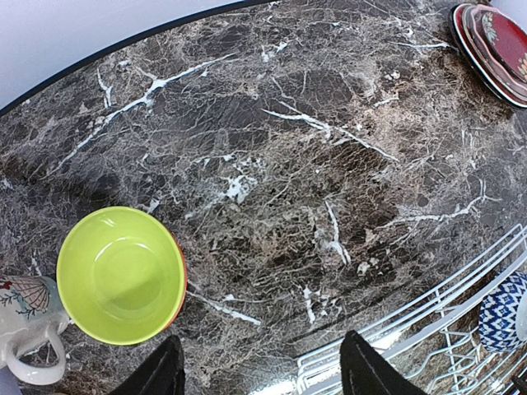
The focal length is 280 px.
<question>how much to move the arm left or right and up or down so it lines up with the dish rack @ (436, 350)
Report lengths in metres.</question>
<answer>Right by 0.222 m and down by 0.194 m</answer>
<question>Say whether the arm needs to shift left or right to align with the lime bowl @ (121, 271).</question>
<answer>Left</answer>
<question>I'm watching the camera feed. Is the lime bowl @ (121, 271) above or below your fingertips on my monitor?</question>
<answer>Above</answer>
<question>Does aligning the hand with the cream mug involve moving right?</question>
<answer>No</answer>
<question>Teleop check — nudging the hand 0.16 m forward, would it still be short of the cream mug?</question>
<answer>No</answer>
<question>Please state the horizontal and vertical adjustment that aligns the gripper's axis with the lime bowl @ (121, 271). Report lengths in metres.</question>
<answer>Left by 0.128 m and down by 0.070 m</answer>
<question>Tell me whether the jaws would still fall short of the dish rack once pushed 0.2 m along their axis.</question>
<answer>No</answer>
